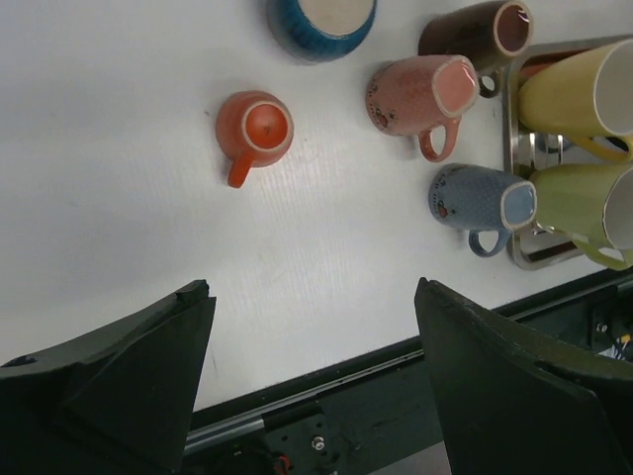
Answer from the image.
Suppose someone at the camera is told the pale-yellow mug @ (579, 99) is rightward of the orange mug @ (253, 124). Were they told the truth?
yes

To tow the pale-yellow mug @ (579, 99) farther from the blue mug @ (317, 30), which way should the robot drag it, left or right?
right

If I nudge the orange mug @ (253, 124) horizontally to decrease its separation from the gripper, does it move left or right?
right

